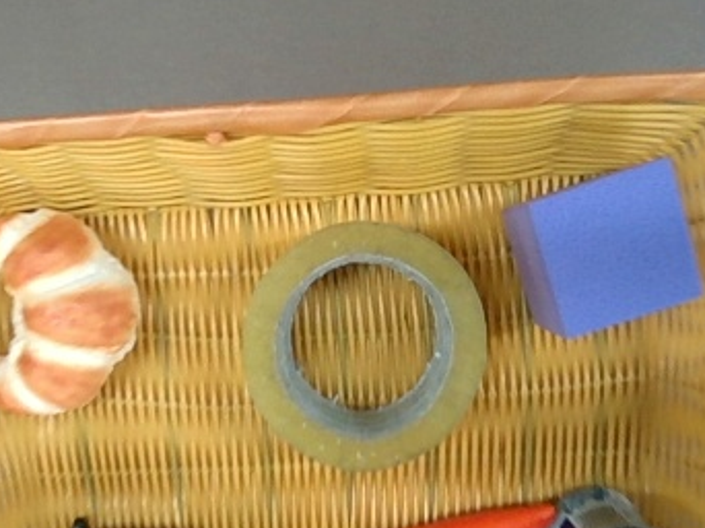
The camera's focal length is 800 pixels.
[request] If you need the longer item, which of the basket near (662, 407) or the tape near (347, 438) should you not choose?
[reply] the tape
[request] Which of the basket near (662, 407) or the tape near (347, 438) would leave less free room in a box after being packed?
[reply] the basket
